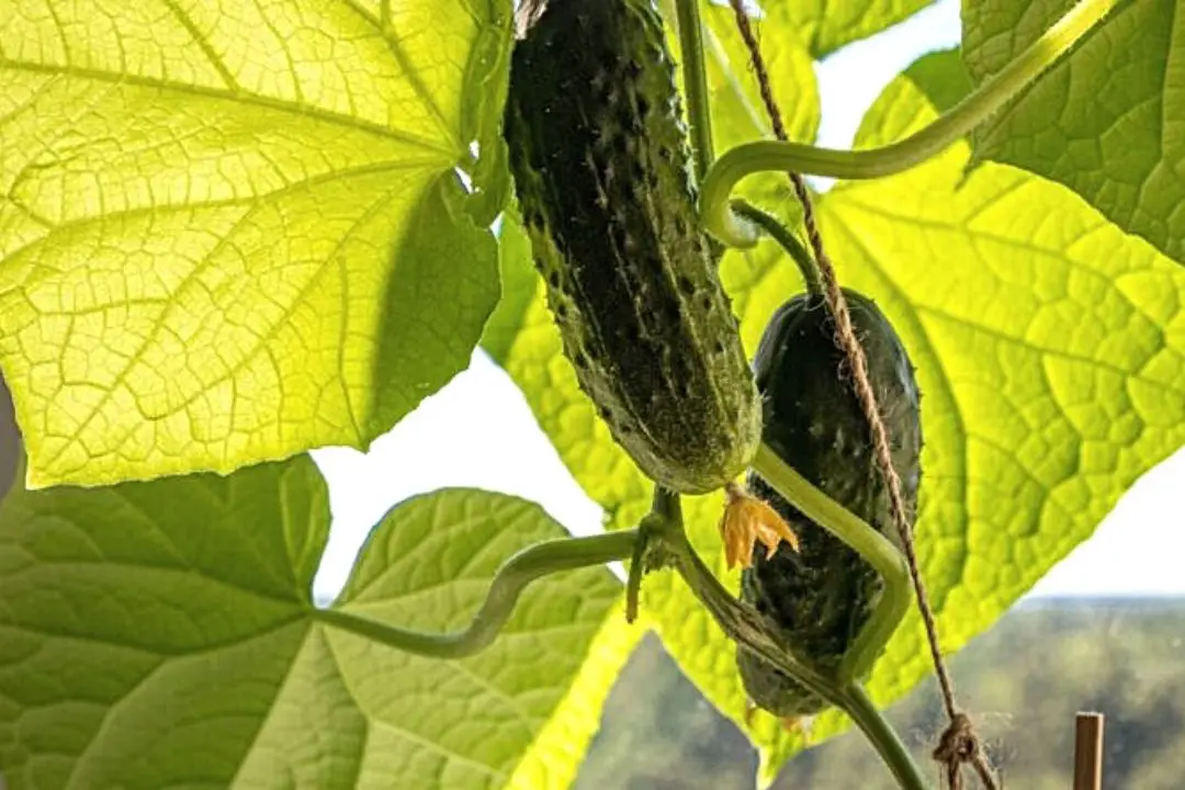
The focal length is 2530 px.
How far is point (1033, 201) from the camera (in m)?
0.66
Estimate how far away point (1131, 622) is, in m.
0.78
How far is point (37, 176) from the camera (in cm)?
56.4
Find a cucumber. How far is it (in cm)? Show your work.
Position in the image: (841, 471)
Endpoints: (798, 715), (847, 289)
Size in pixels = √((847 - 798)² + (715 - 289)²) = 429 px
Actual size ≈ 9.9 cm
Depth = focal length · actual size / size in pixels = 2530 · 9.9 / 429 = 58.4 cm
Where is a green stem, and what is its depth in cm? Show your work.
Position in the image: (494, 598)
Endpoints: (324, 622), (636, 537)
Size in pixels = √((636 - 324)² + (622 - 537)²) = 323 px
Actual size ≈ 7.7 cm
Depth = focal length · actual size / size in pixels = 2530 · 7.7 / 323 = 60.3 cm
